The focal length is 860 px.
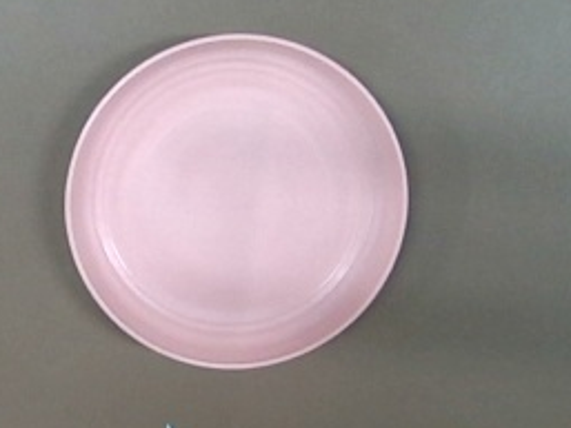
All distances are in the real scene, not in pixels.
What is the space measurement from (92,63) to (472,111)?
22.6cm

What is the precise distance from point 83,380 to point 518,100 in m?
0.315

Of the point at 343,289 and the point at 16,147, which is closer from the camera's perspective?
the point at 16,147

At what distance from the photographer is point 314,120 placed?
523 mm

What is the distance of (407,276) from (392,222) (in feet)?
0.139

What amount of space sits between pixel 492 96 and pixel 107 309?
0.851 ft

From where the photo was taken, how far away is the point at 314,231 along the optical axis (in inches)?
21.17

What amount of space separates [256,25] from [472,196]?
16.6 cm

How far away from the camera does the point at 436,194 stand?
0.546 meters

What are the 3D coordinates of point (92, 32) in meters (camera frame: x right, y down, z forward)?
(-0.113, -0.106, 0.498)

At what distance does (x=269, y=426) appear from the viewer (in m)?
0.563

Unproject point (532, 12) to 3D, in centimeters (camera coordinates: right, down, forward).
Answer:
(13.7, -11.4, 53.0)

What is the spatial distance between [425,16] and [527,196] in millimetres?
125

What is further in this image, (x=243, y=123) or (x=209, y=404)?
(x=209, y=404)

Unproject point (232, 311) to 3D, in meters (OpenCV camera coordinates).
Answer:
(-0.034, 0.061, 0.540)

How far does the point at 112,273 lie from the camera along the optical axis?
0.519m

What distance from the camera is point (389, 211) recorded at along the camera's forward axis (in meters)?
0.532

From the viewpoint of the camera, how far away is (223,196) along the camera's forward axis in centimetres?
52.7

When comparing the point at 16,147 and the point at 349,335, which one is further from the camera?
the point at 349,335

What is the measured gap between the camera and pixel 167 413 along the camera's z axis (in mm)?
552

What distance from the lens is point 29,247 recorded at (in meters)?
0.518
